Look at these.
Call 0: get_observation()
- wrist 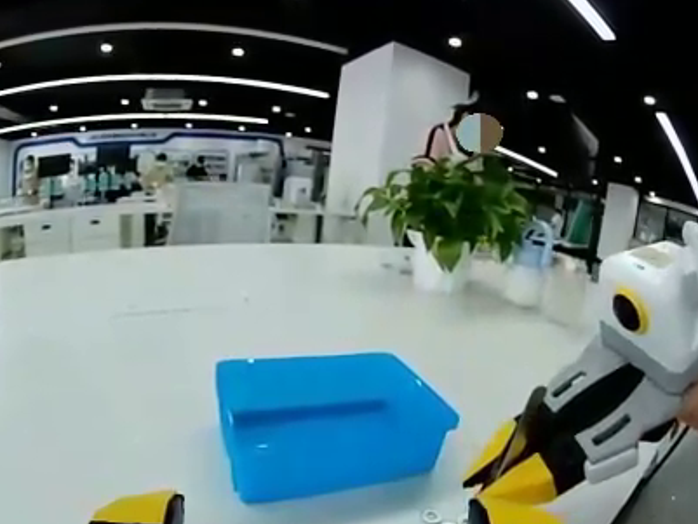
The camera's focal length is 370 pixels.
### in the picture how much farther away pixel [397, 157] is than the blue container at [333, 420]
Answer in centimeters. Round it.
285

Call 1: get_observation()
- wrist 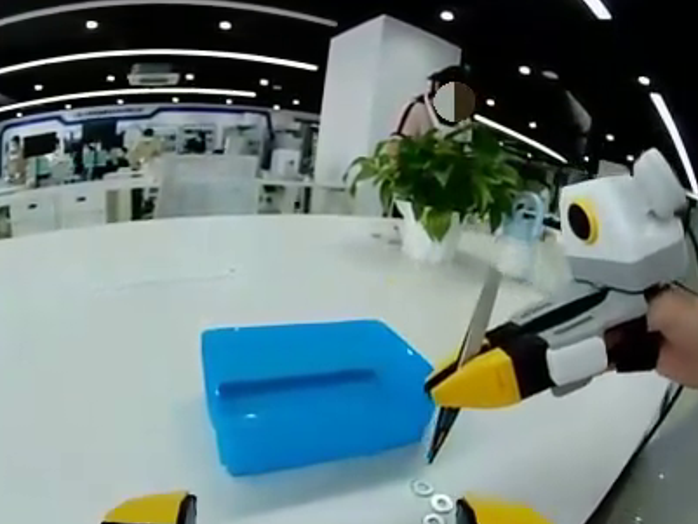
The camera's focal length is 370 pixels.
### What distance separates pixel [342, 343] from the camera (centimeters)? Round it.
34

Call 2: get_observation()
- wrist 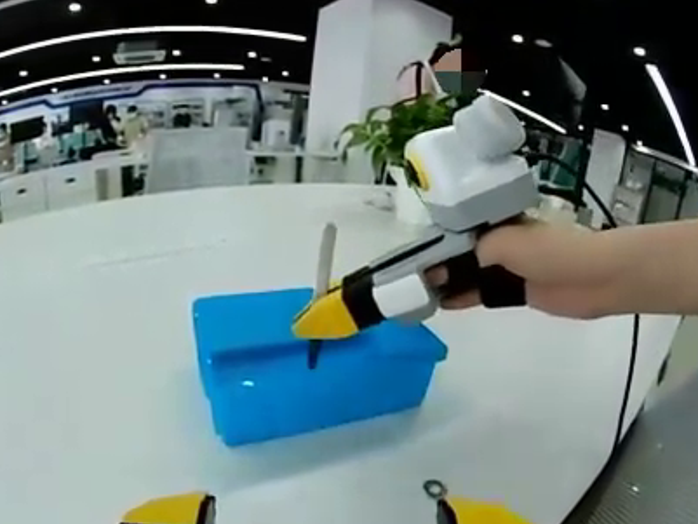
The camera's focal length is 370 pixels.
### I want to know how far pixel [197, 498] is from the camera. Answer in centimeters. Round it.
9

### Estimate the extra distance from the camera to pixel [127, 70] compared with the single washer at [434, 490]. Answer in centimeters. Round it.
380

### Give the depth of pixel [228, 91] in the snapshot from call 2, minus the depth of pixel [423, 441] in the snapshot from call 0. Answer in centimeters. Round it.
434

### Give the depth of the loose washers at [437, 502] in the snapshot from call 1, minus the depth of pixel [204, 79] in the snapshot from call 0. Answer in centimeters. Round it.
-389

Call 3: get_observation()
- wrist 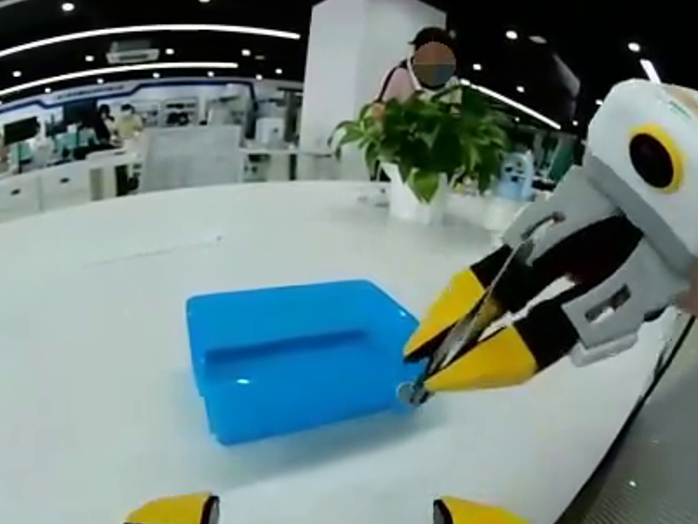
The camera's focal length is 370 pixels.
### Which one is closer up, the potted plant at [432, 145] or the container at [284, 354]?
container

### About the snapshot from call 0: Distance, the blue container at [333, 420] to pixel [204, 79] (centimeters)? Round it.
492

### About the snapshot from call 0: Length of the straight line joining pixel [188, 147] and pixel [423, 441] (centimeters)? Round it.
539

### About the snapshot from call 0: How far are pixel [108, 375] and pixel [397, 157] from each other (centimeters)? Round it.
311

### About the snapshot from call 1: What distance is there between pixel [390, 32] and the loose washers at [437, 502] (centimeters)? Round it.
357

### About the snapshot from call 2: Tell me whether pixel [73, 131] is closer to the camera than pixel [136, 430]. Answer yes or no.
no

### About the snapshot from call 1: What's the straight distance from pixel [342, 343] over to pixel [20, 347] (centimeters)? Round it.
37

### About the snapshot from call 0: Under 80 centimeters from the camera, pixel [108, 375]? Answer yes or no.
yes

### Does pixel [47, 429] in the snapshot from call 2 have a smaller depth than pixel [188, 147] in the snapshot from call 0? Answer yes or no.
yes

